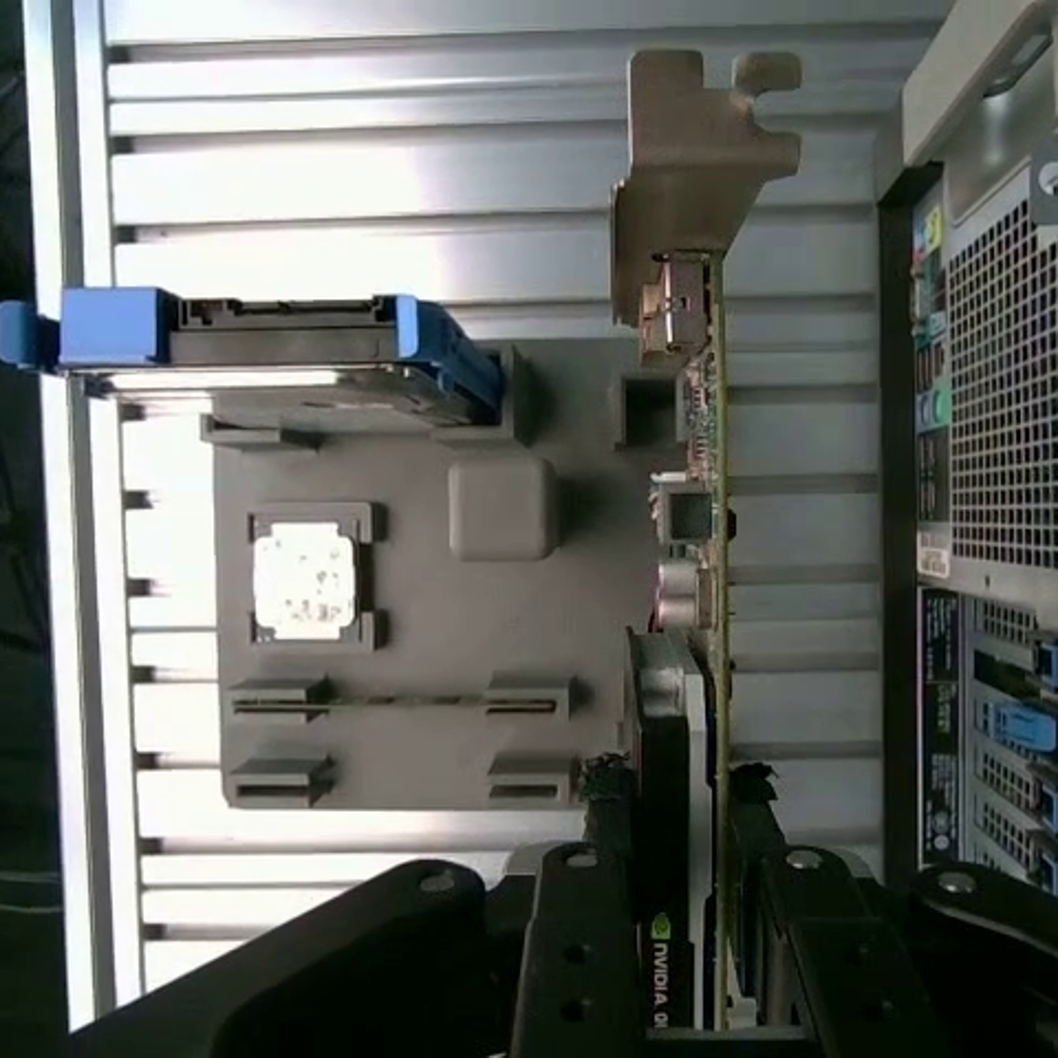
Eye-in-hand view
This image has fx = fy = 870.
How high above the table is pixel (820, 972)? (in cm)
~30 centimetres

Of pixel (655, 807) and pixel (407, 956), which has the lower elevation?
Pixel (655, 807)

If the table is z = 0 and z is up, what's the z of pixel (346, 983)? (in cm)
~30 centimetres

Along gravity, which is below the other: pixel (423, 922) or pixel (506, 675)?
Pixel (506, 675)

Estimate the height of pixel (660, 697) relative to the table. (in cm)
~24 centimetres

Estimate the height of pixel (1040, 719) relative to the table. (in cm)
~12 centimetres

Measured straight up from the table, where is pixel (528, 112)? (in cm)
~0 centimetres

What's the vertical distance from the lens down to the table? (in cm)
~38 centimetres

